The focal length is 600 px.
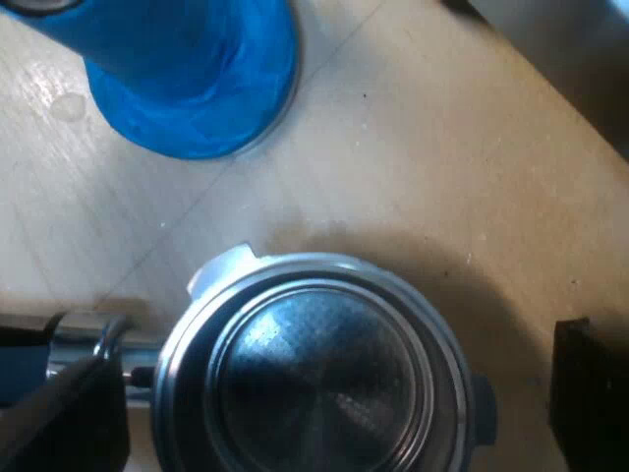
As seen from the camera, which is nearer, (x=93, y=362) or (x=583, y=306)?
(x=93, y=362)

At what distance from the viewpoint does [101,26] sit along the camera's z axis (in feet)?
0.298

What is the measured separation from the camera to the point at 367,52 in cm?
14.7

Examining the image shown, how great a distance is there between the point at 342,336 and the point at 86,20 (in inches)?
2.97

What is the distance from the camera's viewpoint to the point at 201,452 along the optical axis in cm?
11.8

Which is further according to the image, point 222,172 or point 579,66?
point 222,172

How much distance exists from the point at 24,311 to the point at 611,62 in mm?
149

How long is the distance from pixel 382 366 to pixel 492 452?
4.4 cm

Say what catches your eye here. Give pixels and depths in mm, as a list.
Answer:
- basket (314,370): 127 mm
- blue tamper (187,79): 123 mm

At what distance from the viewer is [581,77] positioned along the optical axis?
11.1 centimetres

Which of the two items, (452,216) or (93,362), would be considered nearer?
(93,362)

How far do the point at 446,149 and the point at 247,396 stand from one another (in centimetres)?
7.4

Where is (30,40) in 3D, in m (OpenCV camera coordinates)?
(-0.076, -0.054, 0.157)

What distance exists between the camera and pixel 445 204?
0.146 metres

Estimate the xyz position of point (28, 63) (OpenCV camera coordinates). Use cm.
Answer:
(-7.7, -4.8, 15.7)

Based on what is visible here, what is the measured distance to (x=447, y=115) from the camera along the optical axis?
0.145 m

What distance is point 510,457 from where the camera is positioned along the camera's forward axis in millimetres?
147

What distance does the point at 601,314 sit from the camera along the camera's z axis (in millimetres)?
143
